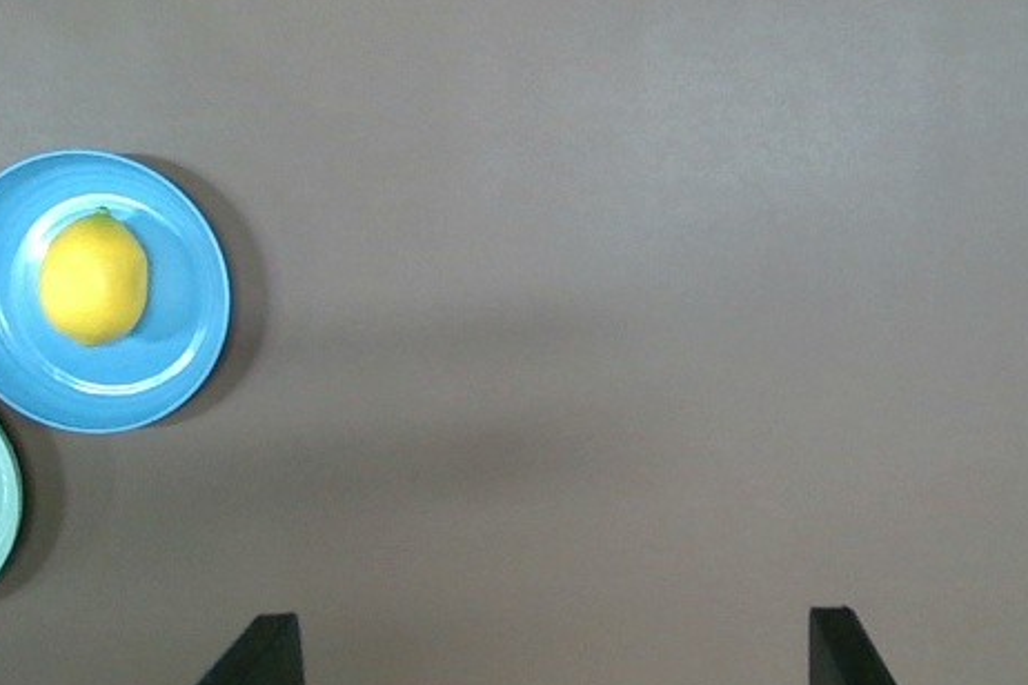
If the lemon at (x=92, y=288) were tagged 'small' and the blue plate at (x=123, y=383) tagged 'large', would the tags be wrong? no
If this photo were rotated 180 degrees, would the lemon at (x=92, y=288) end up right of centre? yes
Which would need the larger protective sleeve, the lemon at (x=92, y=288) or the blue plate at (x=123, y=383)? the blue plate
